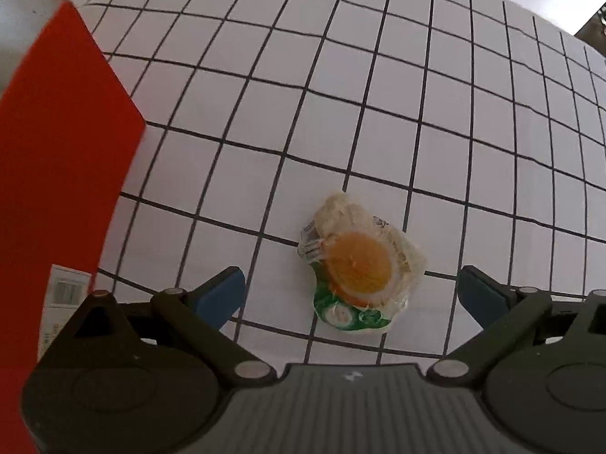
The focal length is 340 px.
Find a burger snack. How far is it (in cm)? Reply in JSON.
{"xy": [367, 266], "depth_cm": 14.2}
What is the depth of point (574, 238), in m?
0.206
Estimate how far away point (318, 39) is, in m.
0.213
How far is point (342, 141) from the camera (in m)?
0.193
